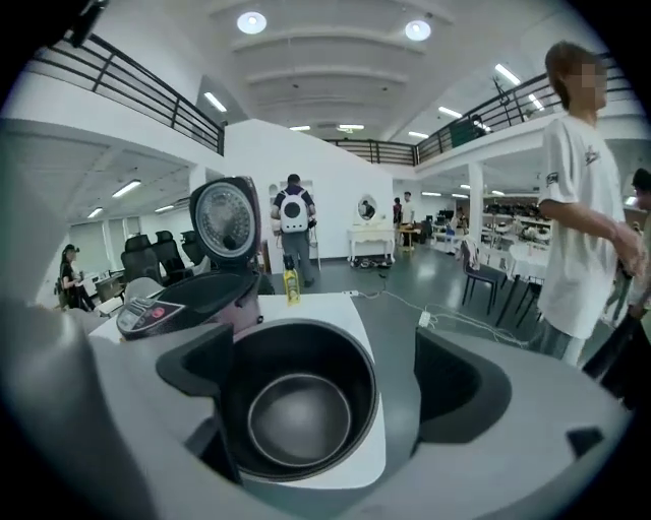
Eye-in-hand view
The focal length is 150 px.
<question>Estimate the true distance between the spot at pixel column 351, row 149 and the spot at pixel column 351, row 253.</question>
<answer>12.5 feet</answer>
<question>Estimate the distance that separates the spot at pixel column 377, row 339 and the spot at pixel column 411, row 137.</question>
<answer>29.0 feet</answer>
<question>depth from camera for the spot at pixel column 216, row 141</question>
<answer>9.3 feet</answer>
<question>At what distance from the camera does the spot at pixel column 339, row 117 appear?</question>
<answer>18.3 feet</answer>
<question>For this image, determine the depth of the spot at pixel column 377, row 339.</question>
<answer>4.0 feet</answer>
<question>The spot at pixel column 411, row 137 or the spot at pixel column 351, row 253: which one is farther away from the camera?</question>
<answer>The spot at pixel column 411, row 137</answer>
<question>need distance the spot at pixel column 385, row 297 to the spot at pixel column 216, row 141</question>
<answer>16.3 feet</answer>
